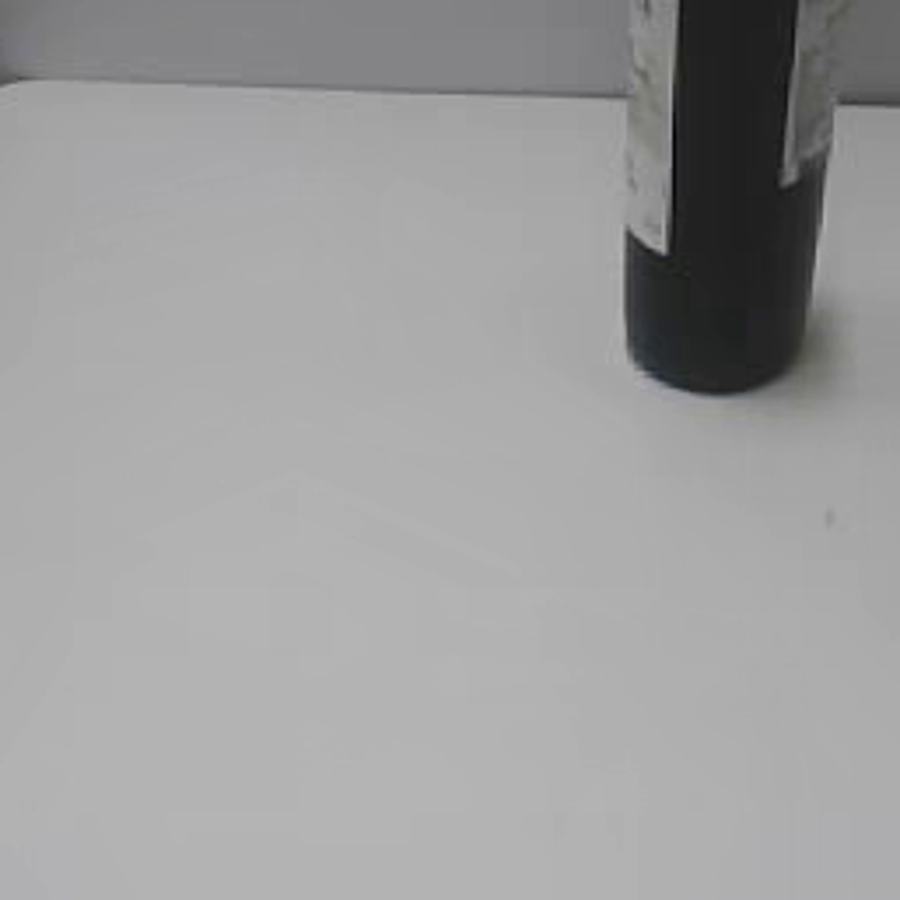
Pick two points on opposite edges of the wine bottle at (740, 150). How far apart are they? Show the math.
True size ≈ 5.4 cm
Endpoints: (632, 143), (828, 157)
Size in pixels = √((828 - 632)² + (157 - 143)²) = 196 px
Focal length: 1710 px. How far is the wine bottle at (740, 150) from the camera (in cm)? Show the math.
Depth = focal length × true size / size in pixels = 1710 × 5.4 / 196 = 47.1 cm
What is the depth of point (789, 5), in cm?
43.4
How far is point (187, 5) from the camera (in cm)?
63.4
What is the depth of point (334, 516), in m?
0.487
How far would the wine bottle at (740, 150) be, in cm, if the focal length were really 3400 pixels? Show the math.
Depth = focal length × true size / size in pixels = 3400 × 5.4 / 196 = 93.7 cm
